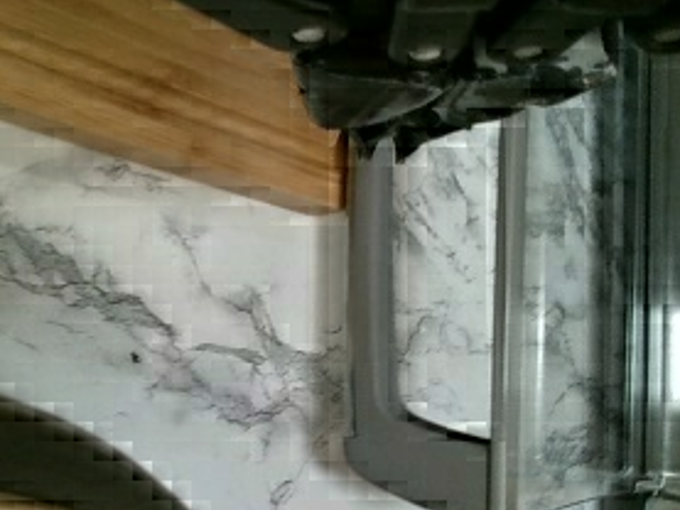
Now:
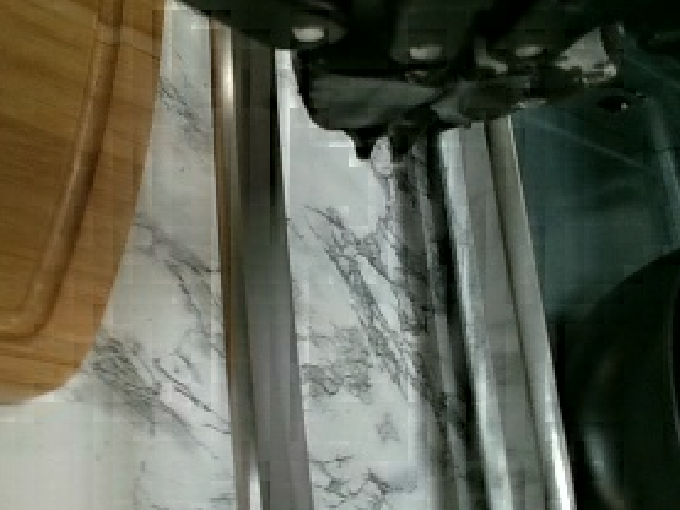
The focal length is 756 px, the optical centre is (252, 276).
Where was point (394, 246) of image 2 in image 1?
[593, 119]
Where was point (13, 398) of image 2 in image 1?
[330, 213]
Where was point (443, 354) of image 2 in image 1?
[618, 214]
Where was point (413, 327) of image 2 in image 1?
[599, 189]
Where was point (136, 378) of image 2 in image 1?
[398, 208]
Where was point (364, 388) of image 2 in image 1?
[560, 235]
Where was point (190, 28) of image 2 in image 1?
out of view
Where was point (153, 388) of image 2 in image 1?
[409, 217]
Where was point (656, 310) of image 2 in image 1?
out of view
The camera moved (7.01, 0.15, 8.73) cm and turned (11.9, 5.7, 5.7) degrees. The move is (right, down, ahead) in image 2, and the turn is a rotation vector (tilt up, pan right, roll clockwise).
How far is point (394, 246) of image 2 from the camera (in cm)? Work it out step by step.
In image 1: (593, 119)
Lens distortion: small
With the camera's turn undone = (593, 119) rotated by (-11.9, -5.7, -5.7) degrees = (491, 254)
Shift in x = 491 − 394 = 97 px
Pixels from centre = 491 − 252 = 239 px
Depth = (focal length × move right − pixels from centre × move ahead) ÷ shift = (756 × 7.01 − 239 × 8.73) ÷ 97 = (5299.56 − 2086.47) ÷ 97 = 3213.09 ÷ 97 = 33.1 cm
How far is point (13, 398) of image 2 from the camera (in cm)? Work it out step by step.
In image 1: (330, 213)
Lens distortion: small
With the camera's turn undone = (330, 213) rotated by (-11.9, -5.7, -5.7) degrees = (256, 367)
Shift in x = 256 − 13 = 243 px
Pixels from centre = 256 − 252 = 4 px
Depth = (focal length × move right − pixels from centre × move ahead) ÷ shift = (756 × 7.01 − 4 × 8.73) ÷ 243 = (5299.56 − 34.92) ÷ 243 = 5264.64 ÷ 243 = 21.7 cm
